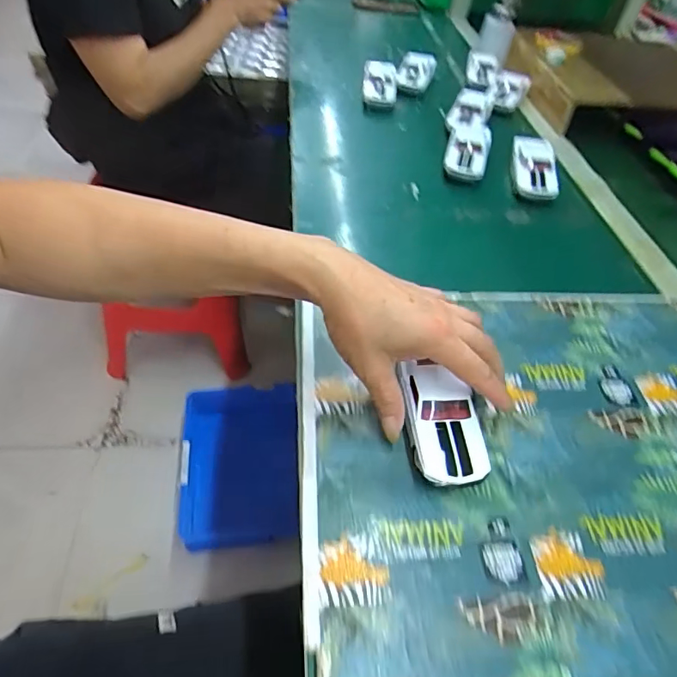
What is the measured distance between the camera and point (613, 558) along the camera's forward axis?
1.093 ft

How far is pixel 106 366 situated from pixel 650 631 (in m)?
1.330

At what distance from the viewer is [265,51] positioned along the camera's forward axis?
134.8 centimetres

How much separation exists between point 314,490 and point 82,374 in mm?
1174

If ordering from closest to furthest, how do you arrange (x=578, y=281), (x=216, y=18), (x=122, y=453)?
(x=578, y=281) → (x=216, y=18) → (x=122, y=453)

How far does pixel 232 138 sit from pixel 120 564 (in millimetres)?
874

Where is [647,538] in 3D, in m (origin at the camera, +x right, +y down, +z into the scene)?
(0.216, 0.140, 0.343)

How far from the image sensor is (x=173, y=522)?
1.038 metres

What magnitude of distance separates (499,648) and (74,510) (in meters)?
1.049

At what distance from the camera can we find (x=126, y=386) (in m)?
1.320

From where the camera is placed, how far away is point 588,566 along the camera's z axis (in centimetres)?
32.9

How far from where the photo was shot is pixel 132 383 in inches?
50.86

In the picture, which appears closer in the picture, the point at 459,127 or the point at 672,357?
the point at 672,357

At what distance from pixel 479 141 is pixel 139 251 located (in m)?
0.540

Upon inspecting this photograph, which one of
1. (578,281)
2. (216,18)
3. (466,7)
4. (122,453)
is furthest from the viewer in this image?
(466,7)

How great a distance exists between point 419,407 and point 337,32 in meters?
1.262

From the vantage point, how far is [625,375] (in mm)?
447

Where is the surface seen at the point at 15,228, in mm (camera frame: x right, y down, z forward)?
(-211, -72, 321)

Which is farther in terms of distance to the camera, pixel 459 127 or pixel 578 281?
pixel 459 127

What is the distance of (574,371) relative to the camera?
0.444 metres

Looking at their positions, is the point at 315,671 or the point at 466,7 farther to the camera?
the point at 466,7

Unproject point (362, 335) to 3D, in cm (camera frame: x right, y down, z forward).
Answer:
(1.6, -0.2, 32.8)

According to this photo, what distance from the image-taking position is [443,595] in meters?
0.309
